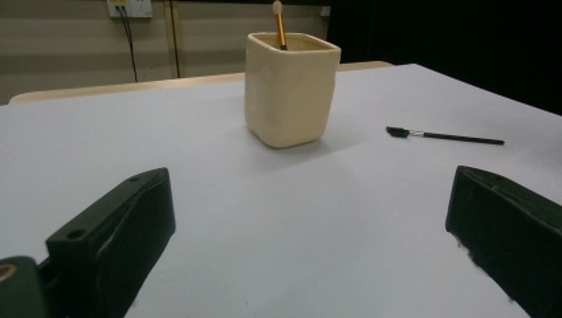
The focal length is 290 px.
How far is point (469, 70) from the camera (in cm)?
108.3
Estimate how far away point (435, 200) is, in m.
0.278
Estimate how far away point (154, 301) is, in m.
0.172
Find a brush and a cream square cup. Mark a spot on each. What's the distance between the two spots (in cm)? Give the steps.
Brush: pixel (281, 29), depth ≈ 32.3 cm
Cream square cup: pixel (289, 76), depth ≈ 27.3 cm
Difference in the image plane ≈ 6.7 cm
Depth difference = 32.3 − 27.3 = 5.0 cm
Distance = √(difference in the image plane² + depth difference²) = √(6.7² + 5.0²) = 8.4 cm
